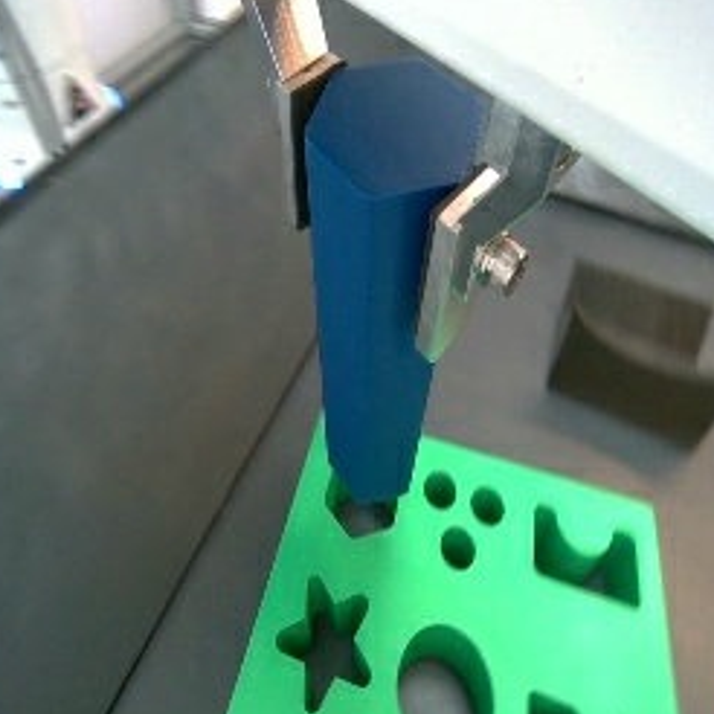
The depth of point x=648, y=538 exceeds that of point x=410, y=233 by 16.7 cm.
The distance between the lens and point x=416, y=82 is 13.8 cm.
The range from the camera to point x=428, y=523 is 29.7 cm.
